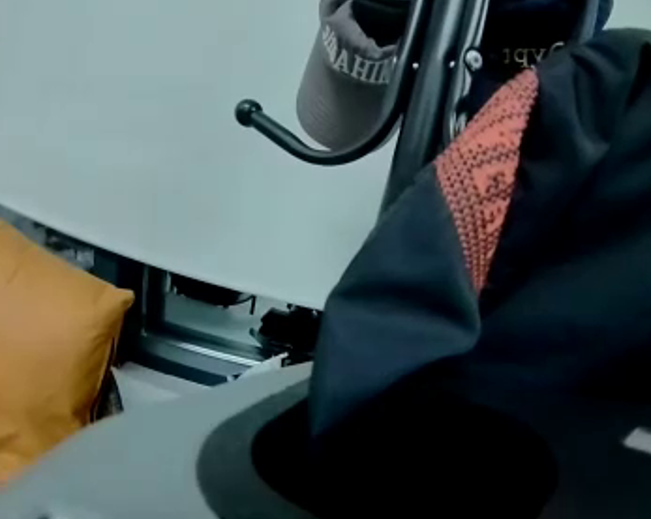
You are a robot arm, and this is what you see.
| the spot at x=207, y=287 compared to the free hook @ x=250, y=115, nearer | free hook @ x=250, y=115 |
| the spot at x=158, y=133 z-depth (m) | 0.50 |
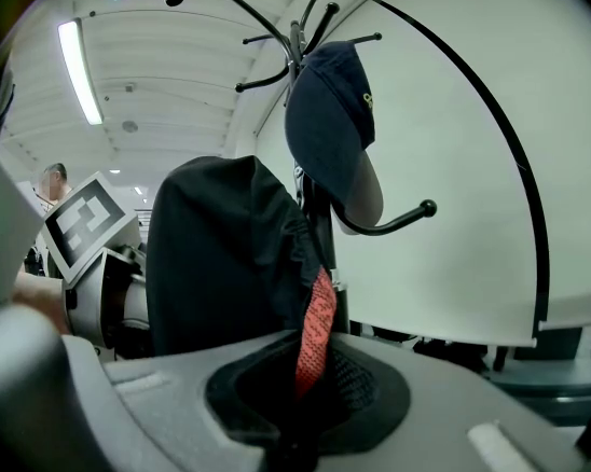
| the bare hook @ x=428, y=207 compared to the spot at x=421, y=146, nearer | bare hook @ x=428, y=207 |
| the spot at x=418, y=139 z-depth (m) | 0.37 |
